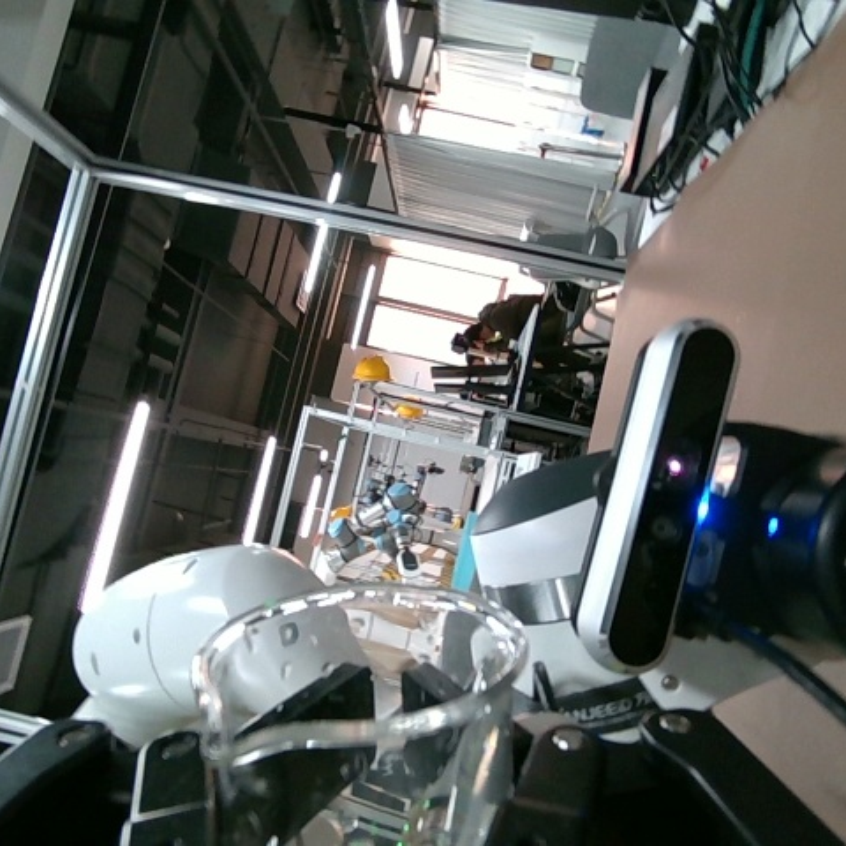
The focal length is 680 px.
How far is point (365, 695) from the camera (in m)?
0.126
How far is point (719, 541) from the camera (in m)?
0.197
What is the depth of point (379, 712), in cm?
13.4
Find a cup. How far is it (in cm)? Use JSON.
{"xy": [356, 700], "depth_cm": 12.4}
